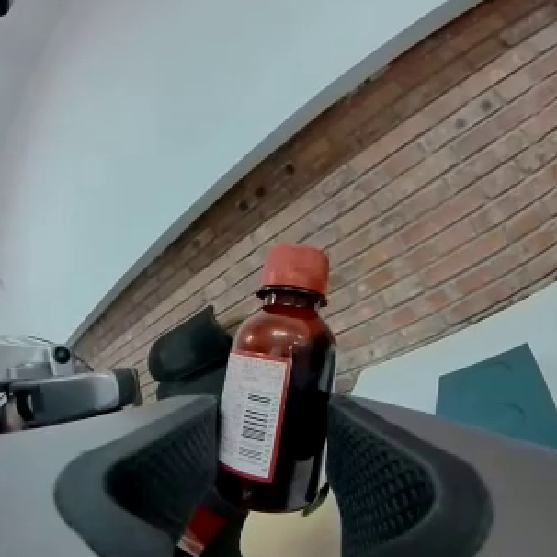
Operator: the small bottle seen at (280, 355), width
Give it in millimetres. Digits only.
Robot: 38
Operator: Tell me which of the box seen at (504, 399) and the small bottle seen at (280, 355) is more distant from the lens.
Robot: box
